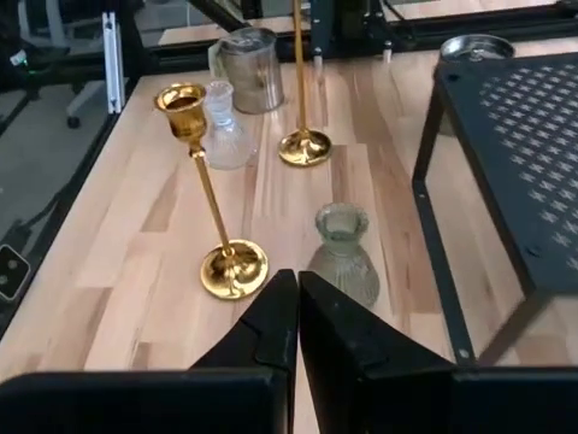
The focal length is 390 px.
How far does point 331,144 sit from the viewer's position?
0.488 metres

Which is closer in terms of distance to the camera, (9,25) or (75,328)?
(75,328)

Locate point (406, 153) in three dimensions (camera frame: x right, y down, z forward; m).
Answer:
(0.137, -0.074, 0.470)

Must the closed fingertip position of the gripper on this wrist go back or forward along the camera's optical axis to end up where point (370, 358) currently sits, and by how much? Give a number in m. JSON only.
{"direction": "back", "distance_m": 0.049}

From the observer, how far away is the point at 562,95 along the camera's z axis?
29.3cm

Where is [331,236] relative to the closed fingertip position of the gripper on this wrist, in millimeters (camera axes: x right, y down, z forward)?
(28, -5, 181)

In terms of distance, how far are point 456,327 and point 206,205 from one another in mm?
280

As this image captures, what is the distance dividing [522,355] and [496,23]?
1.789ft

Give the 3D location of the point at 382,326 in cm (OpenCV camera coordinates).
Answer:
(1.7, 2.0, 7.3)

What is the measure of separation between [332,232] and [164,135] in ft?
1.153

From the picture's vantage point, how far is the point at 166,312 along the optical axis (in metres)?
0.357

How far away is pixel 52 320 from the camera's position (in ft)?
1.182

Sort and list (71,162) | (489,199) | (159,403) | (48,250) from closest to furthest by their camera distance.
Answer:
(159,403)
(489,199)
(48,250)
(71,162)

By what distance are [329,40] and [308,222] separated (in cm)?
35.4

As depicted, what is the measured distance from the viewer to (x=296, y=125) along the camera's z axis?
52.5 cm

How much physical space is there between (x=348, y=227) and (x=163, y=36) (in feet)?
2.160

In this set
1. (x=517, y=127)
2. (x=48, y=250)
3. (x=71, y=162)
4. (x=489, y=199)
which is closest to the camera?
(x=489, y=199)

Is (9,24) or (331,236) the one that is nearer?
(331,236)

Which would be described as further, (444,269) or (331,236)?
(444,269)

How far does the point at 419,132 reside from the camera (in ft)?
1.620

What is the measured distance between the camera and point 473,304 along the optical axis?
339 millimetres

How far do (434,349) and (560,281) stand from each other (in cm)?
14.1

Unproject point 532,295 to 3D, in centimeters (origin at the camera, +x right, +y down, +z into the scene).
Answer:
(12.3, 4.0, 20.5)

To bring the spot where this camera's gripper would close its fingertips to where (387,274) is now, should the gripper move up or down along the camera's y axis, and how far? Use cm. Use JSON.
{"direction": "down", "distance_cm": 3.3}

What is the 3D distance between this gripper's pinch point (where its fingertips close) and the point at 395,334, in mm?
43

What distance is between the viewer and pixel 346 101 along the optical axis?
21.65 inches

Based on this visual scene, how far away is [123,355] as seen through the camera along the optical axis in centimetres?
33.3
